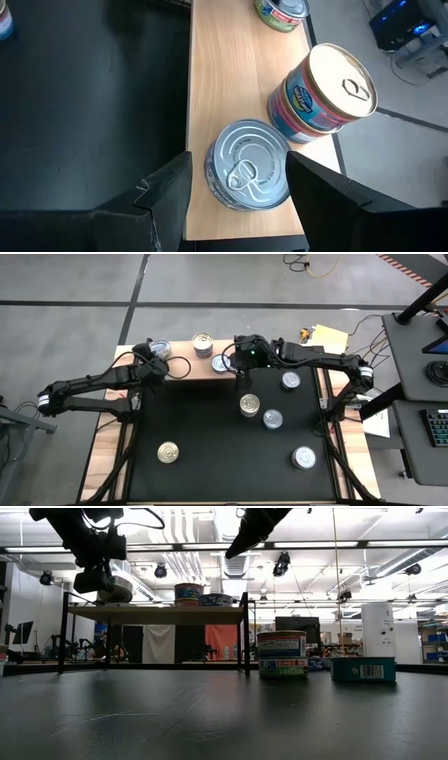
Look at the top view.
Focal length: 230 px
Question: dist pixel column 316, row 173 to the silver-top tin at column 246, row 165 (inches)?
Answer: 5.0 in

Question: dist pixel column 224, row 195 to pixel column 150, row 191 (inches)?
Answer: 5.3 in

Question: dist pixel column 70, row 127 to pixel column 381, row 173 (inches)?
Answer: 80.2 in

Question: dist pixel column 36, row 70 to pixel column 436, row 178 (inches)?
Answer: 107.5 in

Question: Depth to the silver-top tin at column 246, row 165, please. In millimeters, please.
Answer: 207 mm

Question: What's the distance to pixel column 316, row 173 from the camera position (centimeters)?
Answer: 8.1 cm

